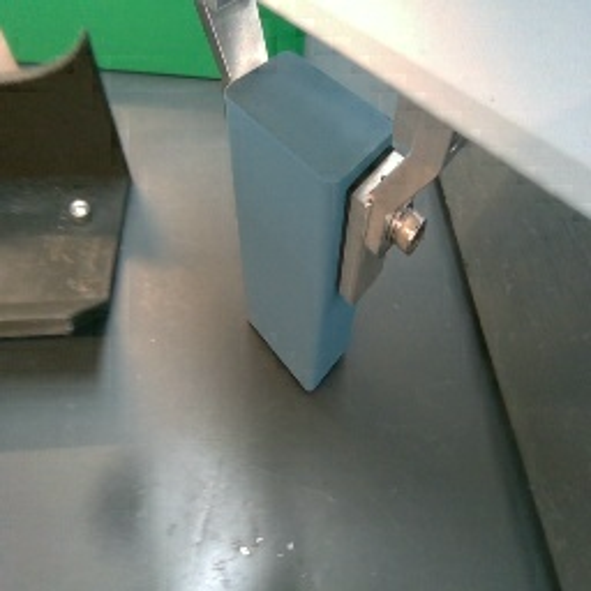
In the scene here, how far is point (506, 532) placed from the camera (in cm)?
16.4

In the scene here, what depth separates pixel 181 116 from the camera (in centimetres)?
26.7

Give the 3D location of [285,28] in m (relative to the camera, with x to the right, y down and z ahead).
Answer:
(-0.003, -0.146, 0.261)

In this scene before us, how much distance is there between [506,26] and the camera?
6.1cm

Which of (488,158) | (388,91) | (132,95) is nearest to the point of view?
(488,158)

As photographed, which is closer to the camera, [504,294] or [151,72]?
[504,294]

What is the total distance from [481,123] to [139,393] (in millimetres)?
170

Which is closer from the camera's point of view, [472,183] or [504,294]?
[504,294]

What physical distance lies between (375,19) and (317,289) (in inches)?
3.07

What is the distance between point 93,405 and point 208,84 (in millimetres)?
201

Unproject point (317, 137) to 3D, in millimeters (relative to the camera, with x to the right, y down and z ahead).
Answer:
(9, -38, 115)

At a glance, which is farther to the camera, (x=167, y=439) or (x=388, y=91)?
(x=388, y=91)

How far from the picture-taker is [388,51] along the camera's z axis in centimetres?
7.1

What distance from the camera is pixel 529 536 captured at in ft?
0.536

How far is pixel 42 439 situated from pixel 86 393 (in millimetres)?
23

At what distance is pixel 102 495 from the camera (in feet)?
0.526

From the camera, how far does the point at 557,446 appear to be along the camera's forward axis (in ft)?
0.527

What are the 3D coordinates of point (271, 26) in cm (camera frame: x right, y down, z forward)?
(-1.3, -14.7, 26.0)

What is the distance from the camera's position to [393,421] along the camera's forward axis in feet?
0.597

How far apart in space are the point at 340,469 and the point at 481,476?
0.069 meters

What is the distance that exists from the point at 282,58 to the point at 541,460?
0.173 metres

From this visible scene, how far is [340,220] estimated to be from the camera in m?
0.119

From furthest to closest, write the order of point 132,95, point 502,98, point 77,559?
1. point 132,95
2. point 77,559
3. point 502,98
